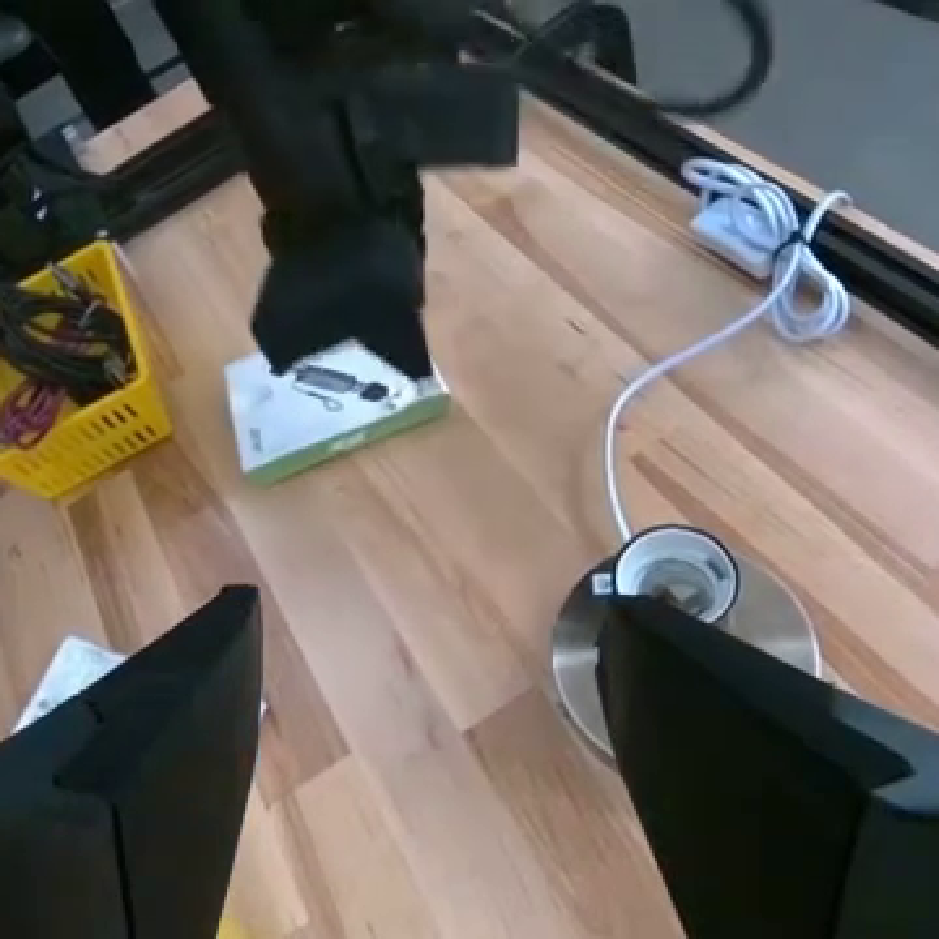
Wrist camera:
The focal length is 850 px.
Input: Where, left or right, would the silver cone at 770,616 be in a left-right mirrored copy of the picture?
Output: left
Input: As seen from the camera, a string stretched from the gripper to the silver cone at 770,616 would run in which direction, right or left?
Output: right
